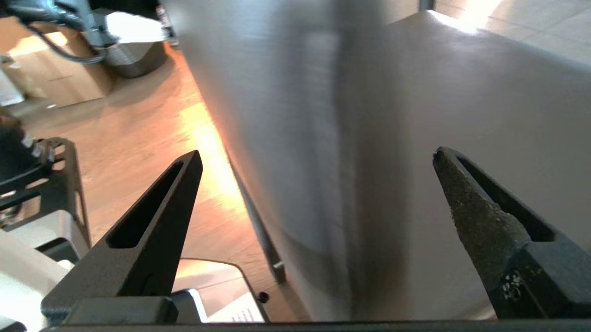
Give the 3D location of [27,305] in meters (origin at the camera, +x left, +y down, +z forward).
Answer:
(0.264, 0.135, 0.286)

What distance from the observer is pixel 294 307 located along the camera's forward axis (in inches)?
29.33

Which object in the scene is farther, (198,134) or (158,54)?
(158,54)

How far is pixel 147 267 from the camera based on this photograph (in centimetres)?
7.5

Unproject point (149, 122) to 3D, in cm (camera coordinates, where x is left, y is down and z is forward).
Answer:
(72.2, -21.9, 143.6)

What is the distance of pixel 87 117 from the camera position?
1.58m

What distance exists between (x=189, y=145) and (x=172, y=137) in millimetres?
114

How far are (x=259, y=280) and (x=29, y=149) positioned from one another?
583mm

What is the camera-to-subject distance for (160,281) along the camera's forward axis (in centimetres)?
8.1

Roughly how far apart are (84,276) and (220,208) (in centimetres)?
96.6

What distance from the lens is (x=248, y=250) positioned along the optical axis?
2.883ft

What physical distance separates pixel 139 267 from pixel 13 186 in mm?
544

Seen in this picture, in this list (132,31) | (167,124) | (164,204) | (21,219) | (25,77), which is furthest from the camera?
(25,77)

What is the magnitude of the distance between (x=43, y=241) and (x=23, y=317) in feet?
0.36

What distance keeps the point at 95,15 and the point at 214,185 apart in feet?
2.75

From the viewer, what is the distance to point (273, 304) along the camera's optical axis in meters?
0.76

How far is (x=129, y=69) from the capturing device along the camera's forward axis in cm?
174.4

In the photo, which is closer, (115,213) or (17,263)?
(17,263)

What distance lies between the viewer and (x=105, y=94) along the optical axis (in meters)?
1.70

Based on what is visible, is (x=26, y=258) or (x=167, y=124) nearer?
(x=26, y=258)

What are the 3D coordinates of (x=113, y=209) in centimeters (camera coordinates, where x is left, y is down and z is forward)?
(68.3, 15.7, 109.3)

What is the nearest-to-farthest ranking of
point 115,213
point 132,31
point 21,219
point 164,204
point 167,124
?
point 164,204
point 132,31
point 21,219
point 115,213
point 167,124

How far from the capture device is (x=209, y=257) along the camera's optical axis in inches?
35.02
